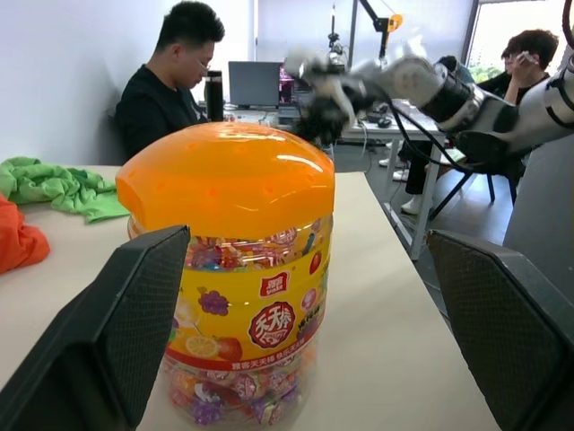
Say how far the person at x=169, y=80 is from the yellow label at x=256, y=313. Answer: 104.2 cm
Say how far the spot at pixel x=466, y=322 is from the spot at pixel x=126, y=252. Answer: 7.7 cm
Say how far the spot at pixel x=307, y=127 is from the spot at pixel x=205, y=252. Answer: 27.7 cm
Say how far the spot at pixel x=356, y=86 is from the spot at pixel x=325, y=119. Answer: 5.9 cm
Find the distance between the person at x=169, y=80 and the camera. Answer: 106.3 cm
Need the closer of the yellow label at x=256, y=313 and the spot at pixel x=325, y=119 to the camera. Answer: The yellow label at x=256, y=313
